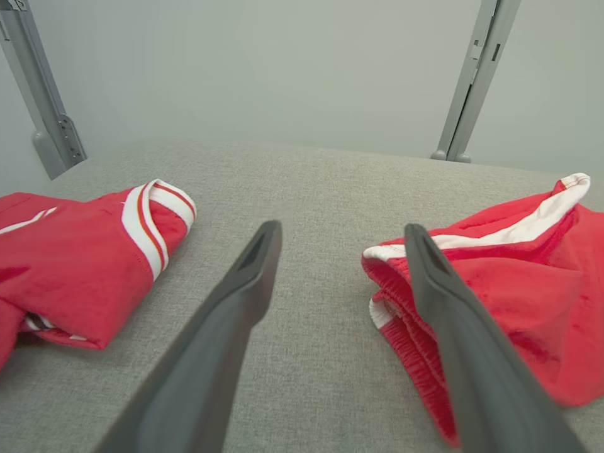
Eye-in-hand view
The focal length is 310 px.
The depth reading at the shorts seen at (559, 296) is 16 centimeters.
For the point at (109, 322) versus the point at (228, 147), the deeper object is the point at (228, 147).
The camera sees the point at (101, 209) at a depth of 24 centimeters.
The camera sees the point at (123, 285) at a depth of 19 centimeters.
